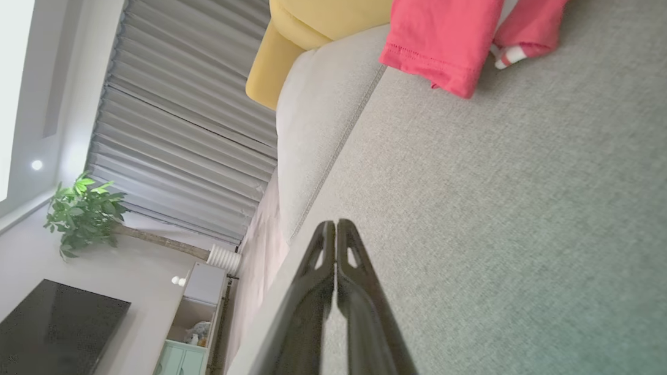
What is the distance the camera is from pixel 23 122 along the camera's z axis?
271.1 cm

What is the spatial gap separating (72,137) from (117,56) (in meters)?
1.059

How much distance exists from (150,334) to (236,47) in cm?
295.2

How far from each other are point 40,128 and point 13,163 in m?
0.427

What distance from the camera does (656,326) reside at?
0.092 meters

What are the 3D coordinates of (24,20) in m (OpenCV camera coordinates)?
(-2.400, -1.302, 2.271)

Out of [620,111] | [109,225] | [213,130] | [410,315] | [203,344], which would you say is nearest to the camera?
[620,111]

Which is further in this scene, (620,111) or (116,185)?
(116,185)

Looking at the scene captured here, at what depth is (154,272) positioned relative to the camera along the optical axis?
305.1cm

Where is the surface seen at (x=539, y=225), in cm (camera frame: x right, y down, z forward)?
(9.4, 1.7, 13.6)

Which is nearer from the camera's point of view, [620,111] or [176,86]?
[620,111]

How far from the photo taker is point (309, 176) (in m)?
0.666

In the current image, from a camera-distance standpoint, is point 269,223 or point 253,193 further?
point 253,193

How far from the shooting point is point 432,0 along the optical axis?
223 millimetres

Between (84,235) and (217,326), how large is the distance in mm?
1620

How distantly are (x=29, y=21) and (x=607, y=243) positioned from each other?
3601mm

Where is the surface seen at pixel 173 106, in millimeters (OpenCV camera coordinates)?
(-1811, -911, 3455)

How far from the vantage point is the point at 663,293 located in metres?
0.094

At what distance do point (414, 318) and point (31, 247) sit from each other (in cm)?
377.6

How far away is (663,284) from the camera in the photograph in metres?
0.094

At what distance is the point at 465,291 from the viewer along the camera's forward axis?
6.10 inches

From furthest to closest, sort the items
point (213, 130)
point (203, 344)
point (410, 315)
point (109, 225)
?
point (213, 130) > point (109, 225) > point (203, 344) > point (410, 315)

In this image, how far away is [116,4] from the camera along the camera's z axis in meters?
2.990
